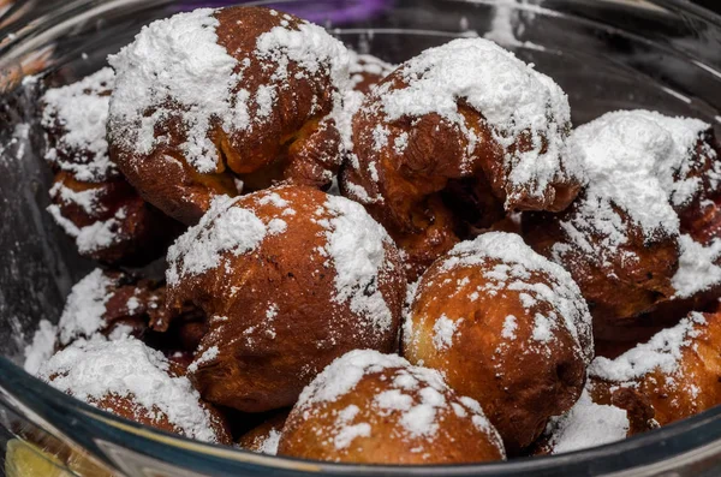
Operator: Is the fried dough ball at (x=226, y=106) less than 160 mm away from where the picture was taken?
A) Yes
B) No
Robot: B
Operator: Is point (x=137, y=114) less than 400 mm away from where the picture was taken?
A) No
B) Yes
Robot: B
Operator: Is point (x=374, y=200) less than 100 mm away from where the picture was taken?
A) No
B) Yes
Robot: A
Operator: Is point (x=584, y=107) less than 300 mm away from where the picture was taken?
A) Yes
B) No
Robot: B
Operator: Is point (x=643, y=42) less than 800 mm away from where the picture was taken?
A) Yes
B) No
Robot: A
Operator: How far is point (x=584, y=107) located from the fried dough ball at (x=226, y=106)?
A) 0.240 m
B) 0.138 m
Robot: B
